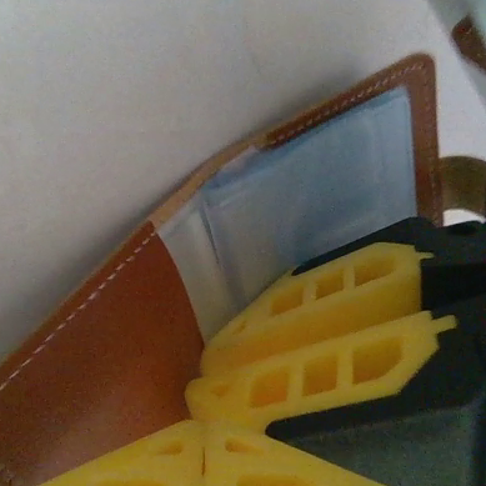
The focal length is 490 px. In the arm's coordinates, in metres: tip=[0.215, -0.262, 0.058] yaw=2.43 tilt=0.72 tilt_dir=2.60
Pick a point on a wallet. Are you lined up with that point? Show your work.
Wallet: at (98, 379)
Spot straight below the gripper: (115, 377)
Error right in the image ≈ -0.004 m
Error up in the image ≈ 0.002 m
Image right, in the arm's axes = (cos(yaw), sin(yaw)) = (cos(2.43), sin(2.43)) = (-0.757, 0.653)
Image up, in the arm's axes = (-sin(yaw), cos(yaw)) = (-0.653, -0.757)
Move = error right × image right + error up × image up = -0.004 × (-0.757, 0.653) + 0.002 × (-0.653, -0.757) = (0.002, -0.004) m
Goal = tip + move = (0.215, -0.262) + (0.002, -0.004) = (0.217, -0.266) m
Distance to move = √(0.002² + (-0.004)²) = 0.004 m
Lined up (within 0.02 m)? 0.004 < 0.02, so yes
